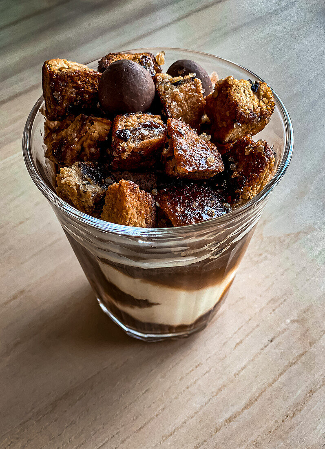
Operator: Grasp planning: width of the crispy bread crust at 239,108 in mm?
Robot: 23 mm
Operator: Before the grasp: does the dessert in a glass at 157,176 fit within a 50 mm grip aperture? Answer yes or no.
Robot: no
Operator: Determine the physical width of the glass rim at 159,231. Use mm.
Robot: 78 mm
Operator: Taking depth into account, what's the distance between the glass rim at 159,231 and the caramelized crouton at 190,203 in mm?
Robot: 17 mm
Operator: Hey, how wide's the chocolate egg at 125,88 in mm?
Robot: 18 mm
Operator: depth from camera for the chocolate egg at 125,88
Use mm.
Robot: 208 mm
